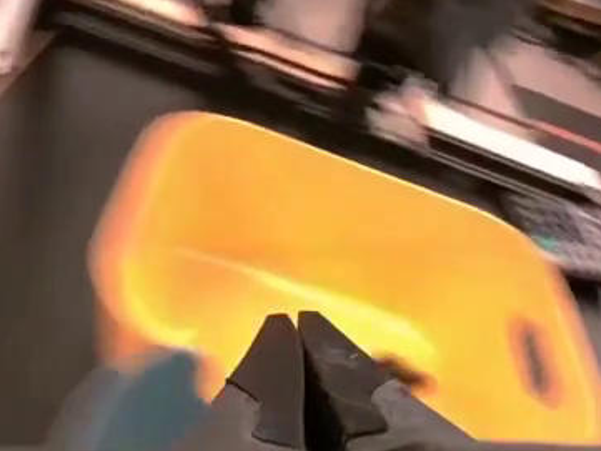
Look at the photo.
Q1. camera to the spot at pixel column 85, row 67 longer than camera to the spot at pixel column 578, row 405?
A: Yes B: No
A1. A

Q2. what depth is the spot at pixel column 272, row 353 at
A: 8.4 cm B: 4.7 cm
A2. A

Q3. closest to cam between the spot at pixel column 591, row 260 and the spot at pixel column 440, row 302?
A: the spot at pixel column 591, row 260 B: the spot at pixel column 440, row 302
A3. B

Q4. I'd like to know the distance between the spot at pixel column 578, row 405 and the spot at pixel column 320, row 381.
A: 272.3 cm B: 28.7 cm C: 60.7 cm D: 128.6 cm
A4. B

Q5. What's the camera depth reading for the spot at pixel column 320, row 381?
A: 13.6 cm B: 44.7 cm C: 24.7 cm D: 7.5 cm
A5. D

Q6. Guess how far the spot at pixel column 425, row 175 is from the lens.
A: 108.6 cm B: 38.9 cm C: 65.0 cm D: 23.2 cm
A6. C

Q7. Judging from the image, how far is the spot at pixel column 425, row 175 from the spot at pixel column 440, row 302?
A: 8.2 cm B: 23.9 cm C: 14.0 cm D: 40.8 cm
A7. B

